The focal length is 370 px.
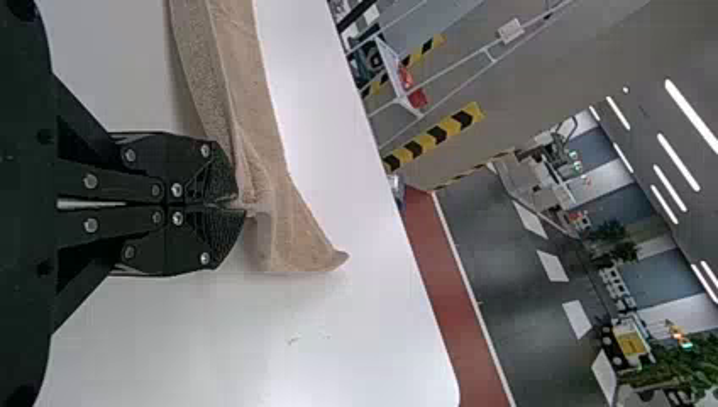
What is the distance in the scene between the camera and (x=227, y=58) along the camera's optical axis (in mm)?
454

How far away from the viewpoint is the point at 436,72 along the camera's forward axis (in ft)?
8.166

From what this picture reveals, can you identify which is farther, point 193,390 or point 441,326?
point 441,326

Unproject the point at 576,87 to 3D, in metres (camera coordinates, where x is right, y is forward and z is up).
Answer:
(1.330, 2.288, 0.718)

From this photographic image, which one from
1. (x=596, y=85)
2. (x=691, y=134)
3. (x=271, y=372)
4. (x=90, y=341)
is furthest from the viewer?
(x=691, y=134)

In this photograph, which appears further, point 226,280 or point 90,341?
point 226,280

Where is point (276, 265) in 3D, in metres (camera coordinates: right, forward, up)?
(-0.092, 0.387, -0.067)

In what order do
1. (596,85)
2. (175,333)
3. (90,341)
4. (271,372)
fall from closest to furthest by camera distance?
(90,341), (175,333), (271,372), (596,85)

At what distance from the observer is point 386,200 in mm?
675

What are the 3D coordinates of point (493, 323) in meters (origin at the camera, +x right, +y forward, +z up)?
(1.108, 3.142, -1.038)

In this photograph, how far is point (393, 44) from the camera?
269.6 cm

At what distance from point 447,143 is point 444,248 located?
0.971 metres

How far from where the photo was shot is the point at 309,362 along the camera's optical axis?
1.237 ft

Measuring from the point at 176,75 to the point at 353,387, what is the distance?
1.299 feet

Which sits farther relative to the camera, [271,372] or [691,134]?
[691,134]

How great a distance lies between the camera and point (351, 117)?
2.352 feet

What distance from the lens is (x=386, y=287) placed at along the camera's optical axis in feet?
1.801

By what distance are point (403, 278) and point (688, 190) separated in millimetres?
8904

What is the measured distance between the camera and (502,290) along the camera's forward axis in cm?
370.8

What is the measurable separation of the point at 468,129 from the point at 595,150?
42.571 feet

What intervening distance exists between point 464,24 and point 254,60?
2299 millimetres

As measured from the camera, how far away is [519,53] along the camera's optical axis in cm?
214.8

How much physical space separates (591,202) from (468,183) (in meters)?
10.608
